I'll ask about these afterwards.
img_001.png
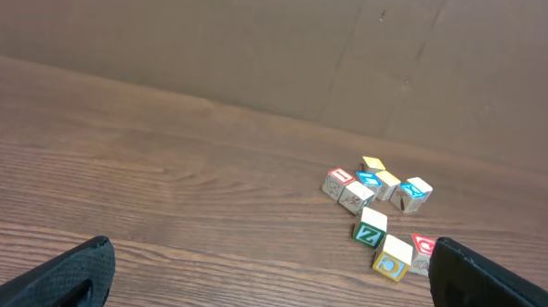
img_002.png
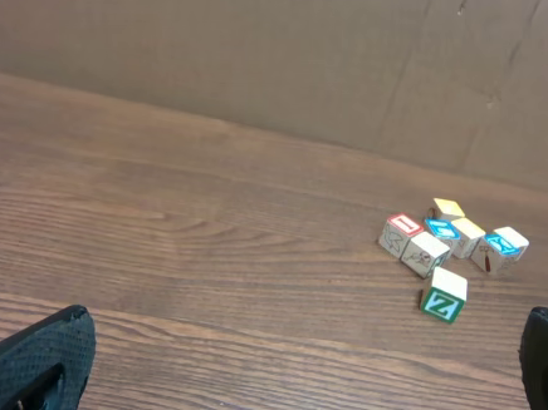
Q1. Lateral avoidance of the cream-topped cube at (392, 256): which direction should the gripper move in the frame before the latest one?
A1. left

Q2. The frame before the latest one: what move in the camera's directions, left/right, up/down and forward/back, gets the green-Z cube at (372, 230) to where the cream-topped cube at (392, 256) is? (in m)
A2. right 0.01, down 0.02, back 0.03

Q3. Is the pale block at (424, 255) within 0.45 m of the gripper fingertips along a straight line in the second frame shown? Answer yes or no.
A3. yes

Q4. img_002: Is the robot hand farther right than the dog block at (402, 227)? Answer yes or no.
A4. no

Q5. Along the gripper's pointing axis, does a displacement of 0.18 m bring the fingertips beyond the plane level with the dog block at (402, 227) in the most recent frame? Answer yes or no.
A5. no

